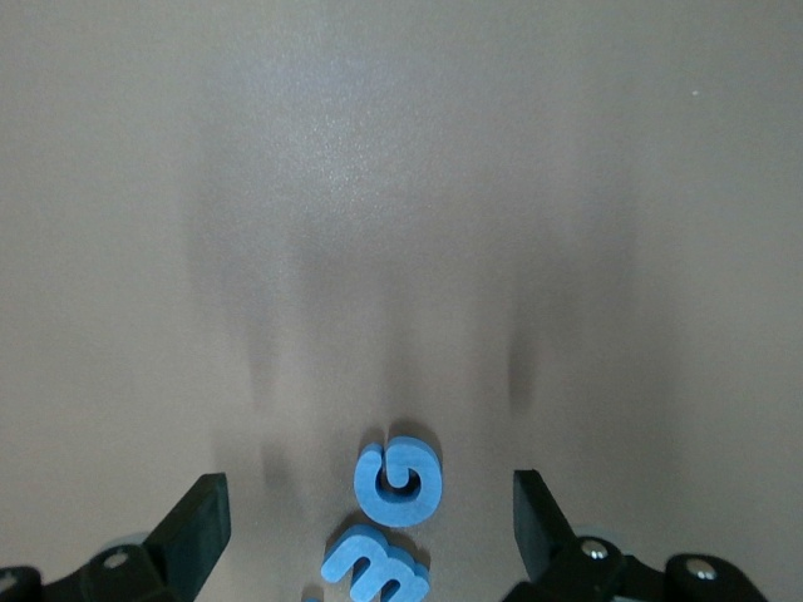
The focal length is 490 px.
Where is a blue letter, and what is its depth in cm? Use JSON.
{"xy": [392, 508], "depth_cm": 17.4}
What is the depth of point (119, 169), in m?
0.169
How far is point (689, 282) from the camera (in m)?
0.168
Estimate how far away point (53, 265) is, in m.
0.174
